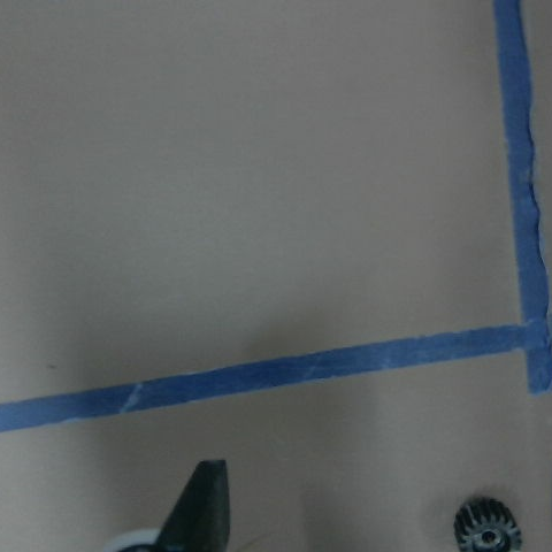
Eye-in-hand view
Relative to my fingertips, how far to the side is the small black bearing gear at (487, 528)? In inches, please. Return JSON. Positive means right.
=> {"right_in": 1.4}
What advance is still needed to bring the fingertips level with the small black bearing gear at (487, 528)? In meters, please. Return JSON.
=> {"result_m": 0.021}
